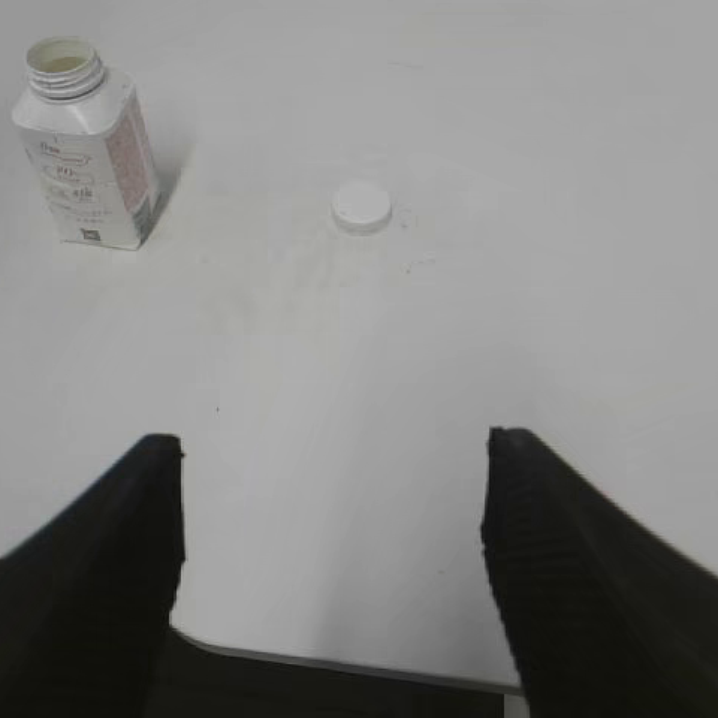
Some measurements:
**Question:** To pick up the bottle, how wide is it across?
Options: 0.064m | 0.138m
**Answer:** 0.064m

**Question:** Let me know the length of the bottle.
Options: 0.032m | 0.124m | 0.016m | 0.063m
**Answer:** 0.124m

